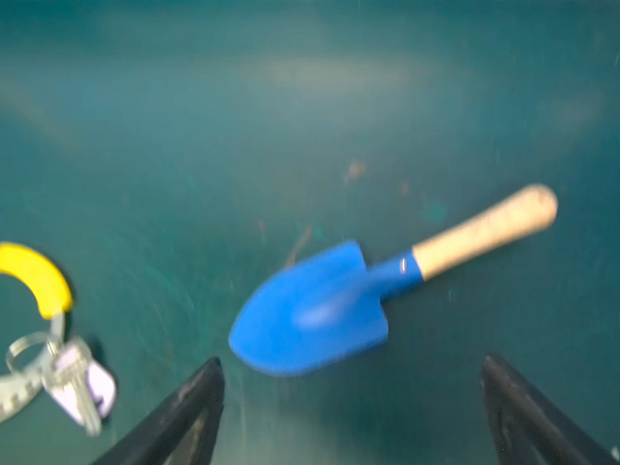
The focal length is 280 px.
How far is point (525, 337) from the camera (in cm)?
15.4
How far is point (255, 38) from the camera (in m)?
0.32
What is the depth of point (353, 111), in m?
0.25
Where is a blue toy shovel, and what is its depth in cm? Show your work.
Pixel: (310, 318)
Edge pixels: (234, 352), (556, 202)
Apparent span = sqrt((556 - 234)^2 + (352 - 202)^2) = 355 px
Actual span ≈ 21.0 cm
Depth = focal length * actual span / apparent span = 280 * 21.0 / 355 = 16.6 cm
